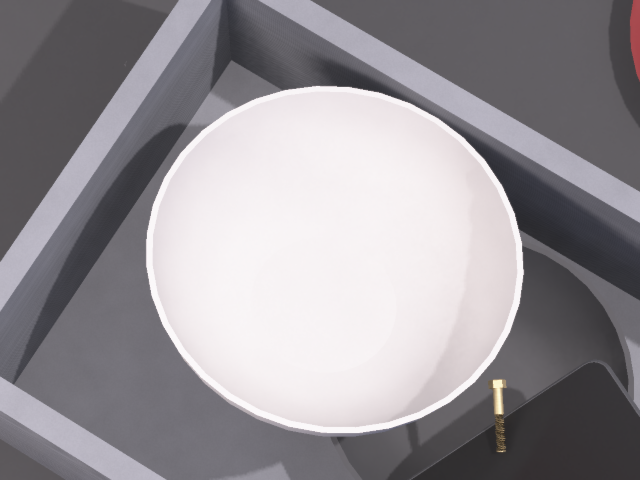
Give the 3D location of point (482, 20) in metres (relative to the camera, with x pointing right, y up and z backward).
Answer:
(0.092, 0.124, -1.318)

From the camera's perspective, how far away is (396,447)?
1239mm

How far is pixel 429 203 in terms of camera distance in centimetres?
121.4

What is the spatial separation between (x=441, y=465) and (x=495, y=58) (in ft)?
0.835

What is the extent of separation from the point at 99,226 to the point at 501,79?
0.800ft

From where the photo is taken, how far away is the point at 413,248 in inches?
48.06

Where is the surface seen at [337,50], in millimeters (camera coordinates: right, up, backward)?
(9, 96, -1191)

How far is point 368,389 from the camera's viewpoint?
46.79 inches

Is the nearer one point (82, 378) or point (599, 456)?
point (599, 456)

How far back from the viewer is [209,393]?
125.5 centimetres

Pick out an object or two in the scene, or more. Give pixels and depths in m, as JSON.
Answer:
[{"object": "bowl", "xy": [334, 260], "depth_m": 1.221}]

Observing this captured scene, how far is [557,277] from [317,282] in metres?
0.128

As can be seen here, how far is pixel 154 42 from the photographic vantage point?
118.5cm

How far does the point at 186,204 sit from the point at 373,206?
0.341ft

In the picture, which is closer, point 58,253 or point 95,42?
point 58,253

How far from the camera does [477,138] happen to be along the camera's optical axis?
3.897 ft

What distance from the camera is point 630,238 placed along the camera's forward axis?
3.903 feet
